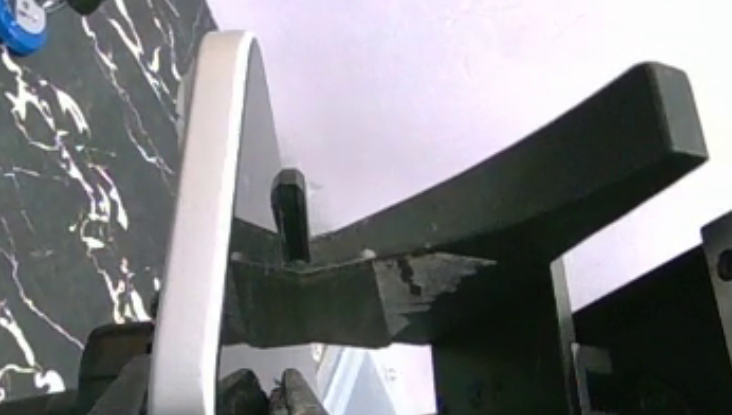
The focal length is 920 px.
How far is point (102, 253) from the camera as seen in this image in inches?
17.46

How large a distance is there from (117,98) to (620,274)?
404mm

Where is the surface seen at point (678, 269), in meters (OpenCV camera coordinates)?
(0.063, 0.013, 0.199)

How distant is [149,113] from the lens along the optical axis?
0.53 metres

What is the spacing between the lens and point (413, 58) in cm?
66.9

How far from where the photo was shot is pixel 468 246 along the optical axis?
0.635 feet

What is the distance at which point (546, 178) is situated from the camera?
0.19 metres

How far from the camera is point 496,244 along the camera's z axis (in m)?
0.19

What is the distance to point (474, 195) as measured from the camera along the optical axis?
19.6 cm

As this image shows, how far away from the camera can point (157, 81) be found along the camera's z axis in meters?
0.55

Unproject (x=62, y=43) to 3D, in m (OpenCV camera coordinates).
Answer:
(-0.158, -0.085, 0.463)

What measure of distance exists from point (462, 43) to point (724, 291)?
496 mm

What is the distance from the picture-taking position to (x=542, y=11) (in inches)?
25.27

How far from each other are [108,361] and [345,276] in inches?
2.13

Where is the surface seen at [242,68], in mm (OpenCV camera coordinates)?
(-19, -21, 140)

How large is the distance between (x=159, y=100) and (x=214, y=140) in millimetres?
426

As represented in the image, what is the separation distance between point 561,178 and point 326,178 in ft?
1.75
